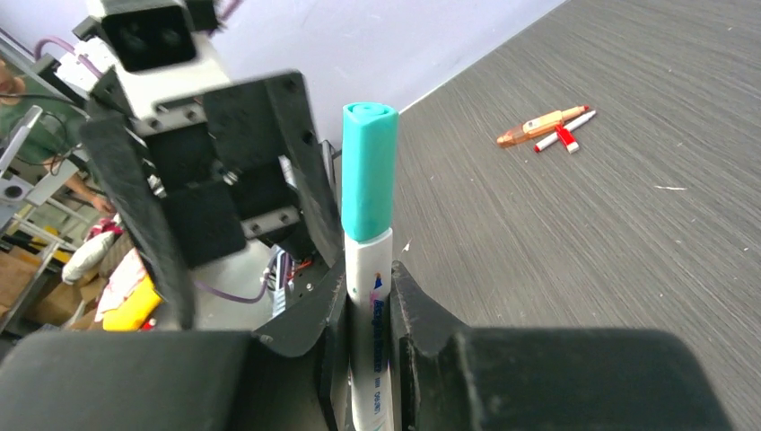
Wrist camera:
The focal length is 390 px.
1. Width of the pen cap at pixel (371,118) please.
1.2 cm
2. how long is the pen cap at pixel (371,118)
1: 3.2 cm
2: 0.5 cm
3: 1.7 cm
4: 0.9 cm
1
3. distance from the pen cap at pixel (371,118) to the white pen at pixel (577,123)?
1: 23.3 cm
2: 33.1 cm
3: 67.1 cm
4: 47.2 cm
4
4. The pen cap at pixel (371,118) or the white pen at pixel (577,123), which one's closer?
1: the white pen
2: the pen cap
2
